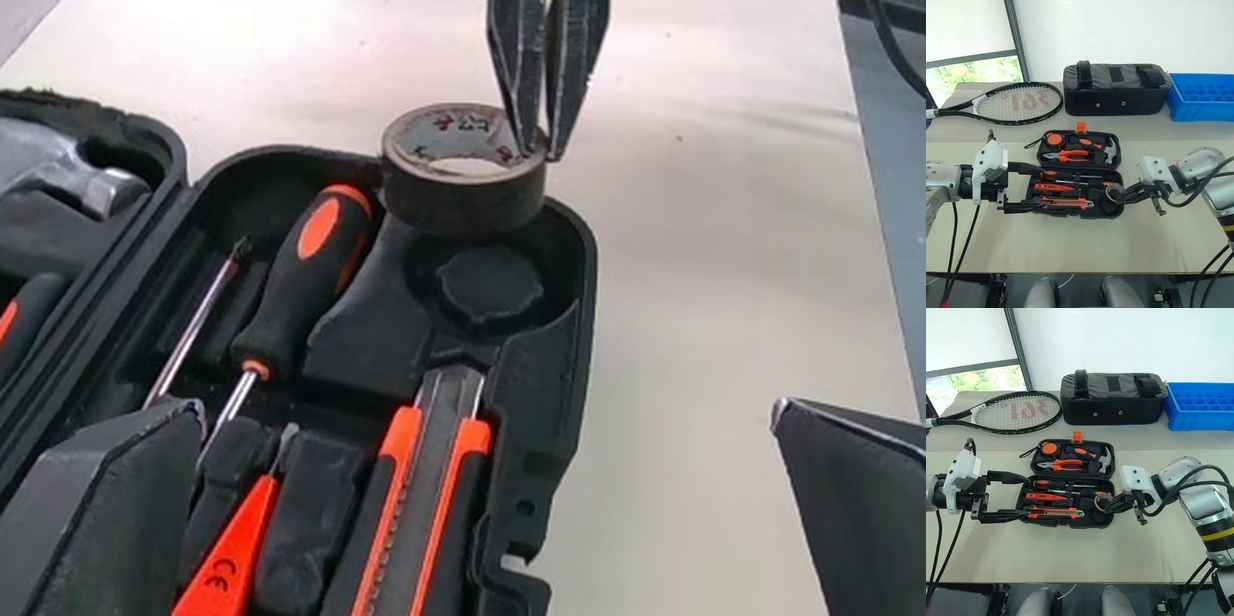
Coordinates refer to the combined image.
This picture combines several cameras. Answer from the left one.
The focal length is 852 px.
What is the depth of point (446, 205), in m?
0.26
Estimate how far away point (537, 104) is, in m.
0.25
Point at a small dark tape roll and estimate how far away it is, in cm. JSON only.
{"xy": [465, 161], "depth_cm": 27.8}
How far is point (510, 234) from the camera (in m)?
0.29
